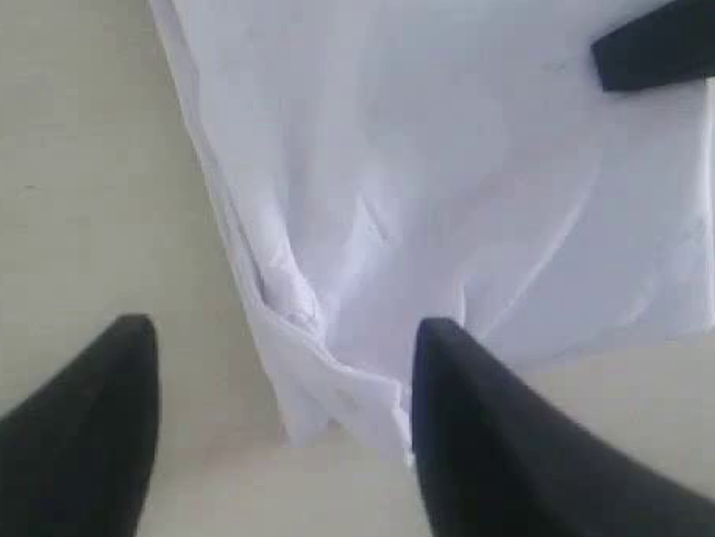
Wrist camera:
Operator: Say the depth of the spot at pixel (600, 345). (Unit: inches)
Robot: ~16.0 in
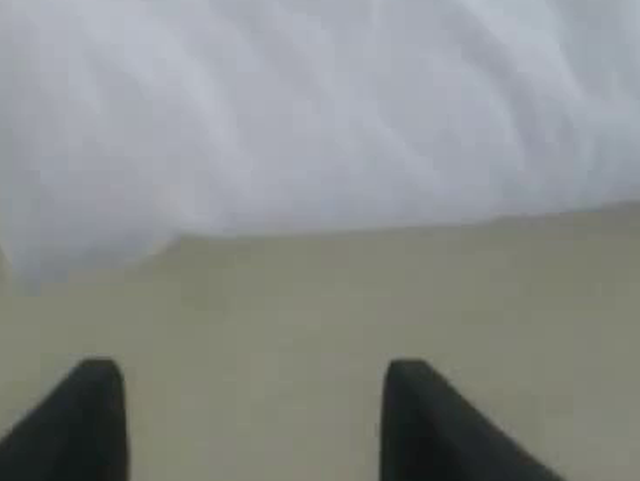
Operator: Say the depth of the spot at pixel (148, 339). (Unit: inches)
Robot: ~6.1 in
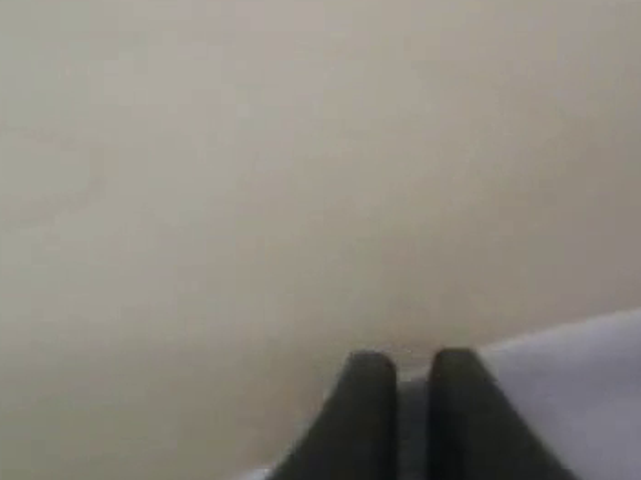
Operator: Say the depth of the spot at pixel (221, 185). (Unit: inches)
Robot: ~5.2 in
